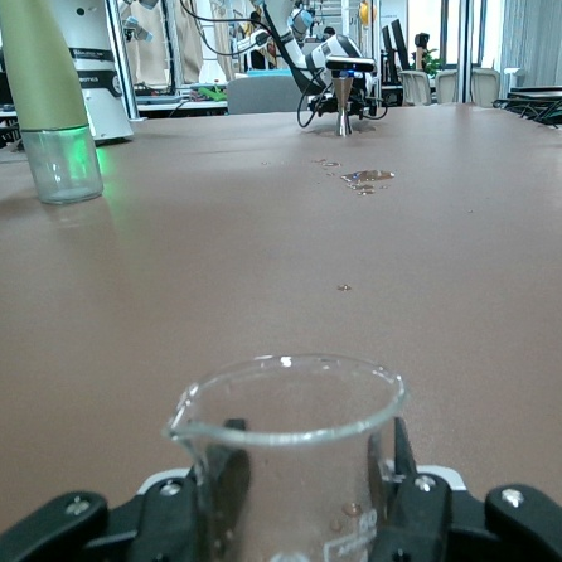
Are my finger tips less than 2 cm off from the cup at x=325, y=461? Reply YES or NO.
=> NO
